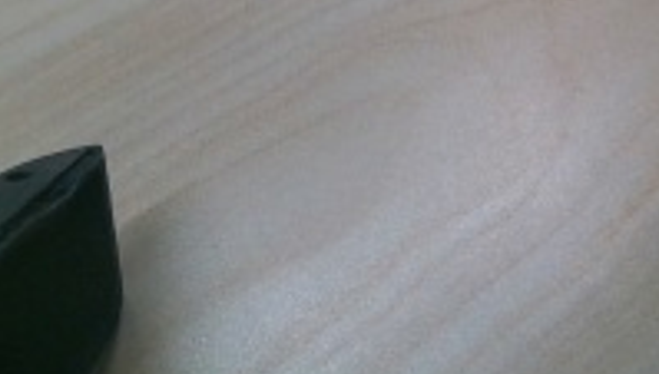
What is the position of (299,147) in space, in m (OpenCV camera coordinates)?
(-0.005, -0.007, 0.125)

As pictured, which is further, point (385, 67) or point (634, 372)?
point (385, 67)

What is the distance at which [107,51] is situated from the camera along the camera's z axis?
13.2 cm

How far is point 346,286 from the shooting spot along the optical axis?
0.12m

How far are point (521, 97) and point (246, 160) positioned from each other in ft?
0.16

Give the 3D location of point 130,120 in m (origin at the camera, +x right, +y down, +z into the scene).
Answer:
(-0.034, -0.012, 0.127)

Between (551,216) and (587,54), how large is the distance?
0.108 feet

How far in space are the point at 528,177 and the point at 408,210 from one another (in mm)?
21

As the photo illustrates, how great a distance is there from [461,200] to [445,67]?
26 millimetres

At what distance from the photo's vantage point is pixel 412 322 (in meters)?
0.11

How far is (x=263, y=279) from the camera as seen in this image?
117 mm

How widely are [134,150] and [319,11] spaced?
0.138ft

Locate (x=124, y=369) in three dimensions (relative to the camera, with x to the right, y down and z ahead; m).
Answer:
(-0.031, 0.027, 0.114)

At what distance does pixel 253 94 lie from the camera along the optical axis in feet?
0.42

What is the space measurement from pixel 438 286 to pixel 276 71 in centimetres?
4.8

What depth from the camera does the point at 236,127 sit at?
0.13m

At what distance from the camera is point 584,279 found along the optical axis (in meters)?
0.12

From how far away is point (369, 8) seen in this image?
0.440 ft

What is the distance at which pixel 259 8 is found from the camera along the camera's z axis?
0.14m
